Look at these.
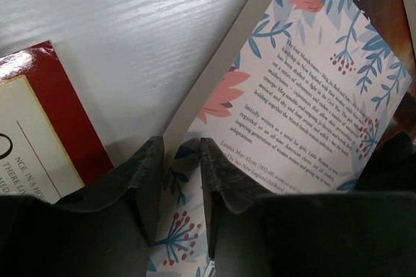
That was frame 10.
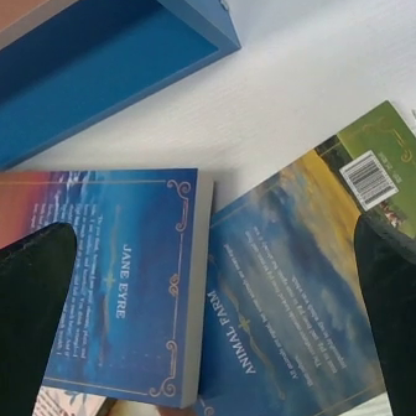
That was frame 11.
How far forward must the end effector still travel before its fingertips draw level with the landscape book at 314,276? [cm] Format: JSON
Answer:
{"result_cm": 6.0}
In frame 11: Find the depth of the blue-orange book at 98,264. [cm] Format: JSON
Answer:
{"result_cm": 32.6}
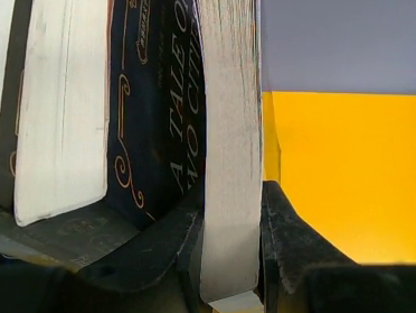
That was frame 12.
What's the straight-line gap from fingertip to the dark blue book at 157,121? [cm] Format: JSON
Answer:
{"result_cm": 3.6}
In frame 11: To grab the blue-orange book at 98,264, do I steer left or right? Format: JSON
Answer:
{"result": "left"}
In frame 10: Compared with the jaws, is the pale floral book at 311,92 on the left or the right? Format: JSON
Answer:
{"result": "right"}
